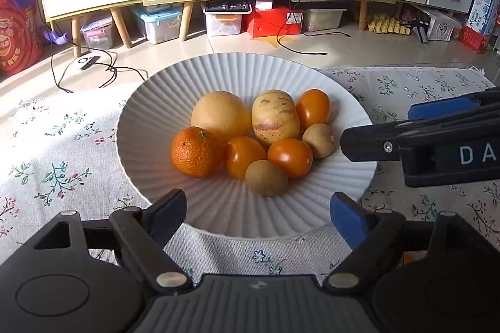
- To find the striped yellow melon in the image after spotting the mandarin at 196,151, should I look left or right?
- right
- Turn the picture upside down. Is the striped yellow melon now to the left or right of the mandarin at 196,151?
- left
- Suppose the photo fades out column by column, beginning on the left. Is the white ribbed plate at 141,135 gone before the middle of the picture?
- yes
